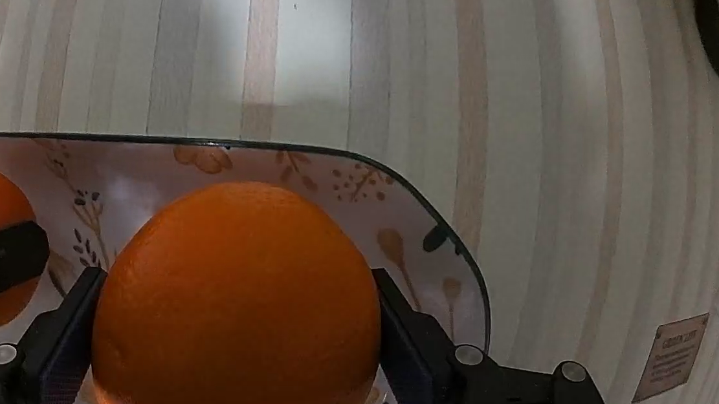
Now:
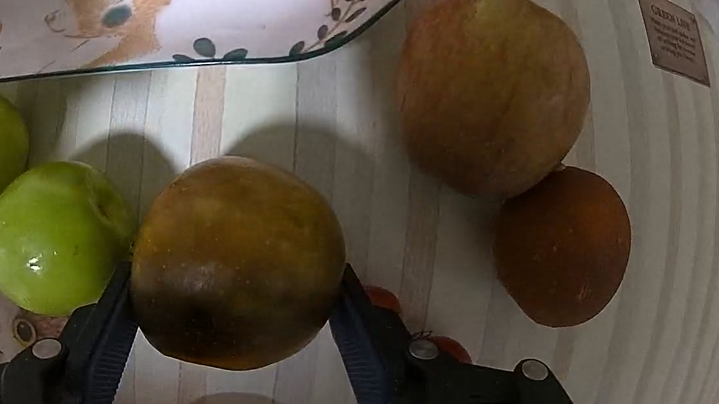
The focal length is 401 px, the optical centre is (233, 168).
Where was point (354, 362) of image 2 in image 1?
on the gripper
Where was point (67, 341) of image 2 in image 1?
on the gripper
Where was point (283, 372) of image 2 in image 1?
out of view
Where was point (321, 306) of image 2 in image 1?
on the gripper
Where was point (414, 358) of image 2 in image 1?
on the gripper
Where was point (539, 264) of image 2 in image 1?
out of view
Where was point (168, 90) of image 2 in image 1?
out of view
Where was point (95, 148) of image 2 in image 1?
out of view
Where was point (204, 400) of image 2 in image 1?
out of view
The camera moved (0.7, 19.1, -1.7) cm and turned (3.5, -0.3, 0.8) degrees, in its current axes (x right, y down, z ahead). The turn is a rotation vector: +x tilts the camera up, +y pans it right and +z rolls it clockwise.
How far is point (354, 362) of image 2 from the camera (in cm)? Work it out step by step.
Match in image 1: it moves with the camera, so can't triangulate
Depth ≈ 8.5 cm
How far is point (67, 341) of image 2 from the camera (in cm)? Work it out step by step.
Match in image 1: it moves with the camera, so can't triangulate
Depth ≈ 7.8 cm
